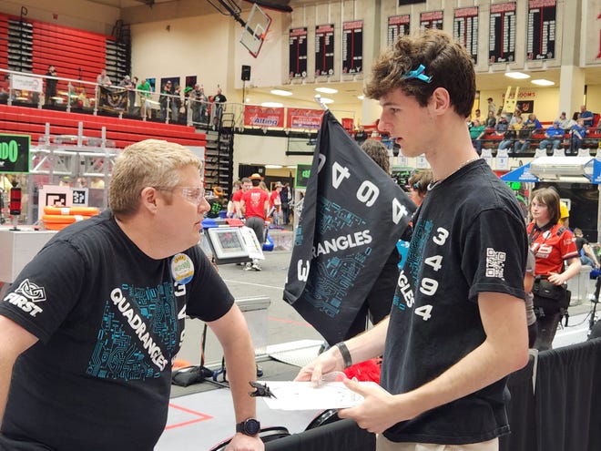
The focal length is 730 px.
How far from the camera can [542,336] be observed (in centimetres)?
584

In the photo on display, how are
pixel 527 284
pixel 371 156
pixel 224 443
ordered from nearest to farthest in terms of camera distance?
pixel 224 443
pixel 371 156
pixel 527 284

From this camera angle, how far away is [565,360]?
3.42 metres

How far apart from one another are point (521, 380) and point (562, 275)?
2837mm

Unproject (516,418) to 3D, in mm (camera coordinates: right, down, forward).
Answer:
(917, 818, 3113)

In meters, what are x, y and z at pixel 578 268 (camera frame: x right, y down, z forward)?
(2.17, 0.33, 5.74)

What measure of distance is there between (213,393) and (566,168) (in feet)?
30.3

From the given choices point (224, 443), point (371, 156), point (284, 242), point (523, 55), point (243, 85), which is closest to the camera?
point (224, 443)

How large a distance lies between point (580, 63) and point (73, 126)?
49.7 ft

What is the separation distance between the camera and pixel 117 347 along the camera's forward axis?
68.1 inches

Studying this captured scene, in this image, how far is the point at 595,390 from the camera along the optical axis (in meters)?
3.72

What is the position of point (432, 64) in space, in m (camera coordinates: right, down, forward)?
(0.28, -0.35, 1.58)

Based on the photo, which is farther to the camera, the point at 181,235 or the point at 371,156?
the point at 371,156

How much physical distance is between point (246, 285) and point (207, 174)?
50.9ft

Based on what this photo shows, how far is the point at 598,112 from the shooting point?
26.3m

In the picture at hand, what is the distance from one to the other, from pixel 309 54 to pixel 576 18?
9.82 metres

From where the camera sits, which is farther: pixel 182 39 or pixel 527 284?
pixel 182 39

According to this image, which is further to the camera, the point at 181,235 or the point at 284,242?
the point at 284,242

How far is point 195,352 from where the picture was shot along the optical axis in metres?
6.78

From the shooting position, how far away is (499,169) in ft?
63.1

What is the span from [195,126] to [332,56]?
19.5 ft

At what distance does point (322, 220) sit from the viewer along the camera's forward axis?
11.0 feet

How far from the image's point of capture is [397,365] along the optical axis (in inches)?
65.6
